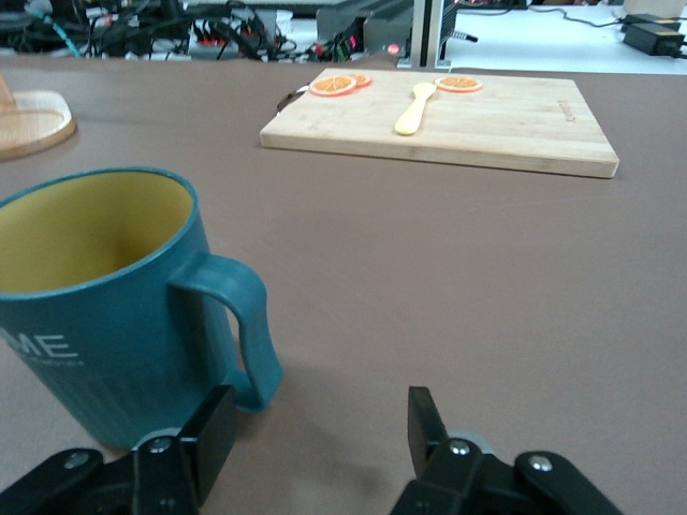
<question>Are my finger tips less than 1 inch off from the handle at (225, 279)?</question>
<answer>no</answer>
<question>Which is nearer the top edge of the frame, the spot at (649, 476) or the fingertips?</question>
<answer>The fingertips are nearer the top of the frame than the spot at (649, 476).</answer>
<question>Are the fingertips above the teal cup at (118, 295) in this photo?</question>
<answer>No.</answer>
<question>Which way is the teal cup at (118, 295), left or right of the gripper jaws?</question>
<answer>Hmm, left.</answer>
